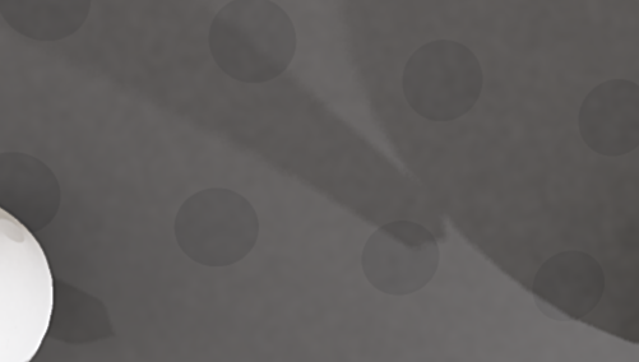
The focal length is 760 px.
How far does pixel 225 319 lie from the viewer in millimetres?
119

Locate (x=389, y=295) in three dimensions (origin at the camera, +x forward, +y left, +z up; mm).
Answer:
(120, -11, -18)

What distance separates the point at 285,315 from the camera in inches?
4.71

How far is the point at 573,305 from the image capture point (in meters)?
0.122

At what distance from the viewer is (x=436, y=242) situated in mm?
118

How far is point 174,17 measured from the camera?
10.7 cm

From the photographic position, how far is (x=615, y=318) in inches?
4.83

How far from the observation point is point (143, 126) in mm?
111

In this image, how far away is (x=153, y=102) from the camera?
0.110 meters

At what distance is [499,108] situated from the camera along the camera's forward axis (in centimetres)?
11.3
